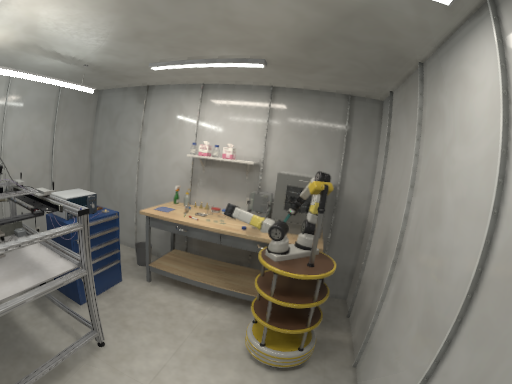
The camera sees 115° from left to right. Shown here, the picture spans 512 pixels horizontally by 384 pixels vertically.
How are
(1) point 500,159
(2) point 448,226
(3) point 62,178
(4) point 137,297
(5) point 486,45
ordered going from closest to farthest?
1. (1) point 500,159
2. (5) point 486,45
3. (2) point 448,226
4. (4) point 137,297
5. (3) point 62,178

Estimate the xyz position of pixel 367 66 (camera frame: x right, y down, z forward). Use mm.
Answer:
(867, -976, 1683)

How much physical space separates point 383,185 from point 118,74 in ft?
10.565

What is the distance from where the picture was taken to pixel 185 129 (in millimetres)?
3086

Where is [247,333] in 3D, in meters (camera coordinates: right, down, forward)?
(-0.070, 1.160, 1.867)

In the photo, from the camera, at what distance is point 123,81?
291.0cm

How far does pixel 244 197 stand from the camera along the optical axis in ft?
9.853

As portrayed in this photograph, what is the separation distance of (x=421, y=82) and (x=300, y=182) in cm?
136.1

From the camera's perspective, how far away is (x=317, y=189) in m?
1.595

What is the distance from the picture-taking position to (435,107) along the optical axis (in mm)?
1178

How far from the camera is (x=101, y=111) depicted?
341.2cm

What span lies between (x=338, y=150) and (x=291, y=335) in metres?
1.939

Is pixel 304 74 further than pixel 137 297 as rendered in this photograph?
No

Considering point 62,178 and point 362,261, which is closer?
point 362,261

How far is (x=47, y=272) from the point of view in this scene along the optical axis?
1.187m

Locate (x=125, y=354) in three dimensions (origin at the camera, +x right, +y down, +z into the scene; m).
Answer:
(-1.022, 1.273, 1.527)

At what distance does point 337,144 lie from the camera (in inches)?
105.51

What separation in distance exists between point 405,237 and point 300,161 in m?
1.559

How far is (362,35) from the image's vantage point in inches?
48.51

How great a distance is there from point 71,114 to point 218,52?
2669 mm

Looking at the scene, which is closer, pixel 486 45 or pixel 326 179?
pixel 486 45

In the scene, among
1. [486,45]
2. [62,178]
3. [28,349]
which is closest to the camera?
[486,45]

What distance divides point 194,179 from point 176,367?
2.182 meters
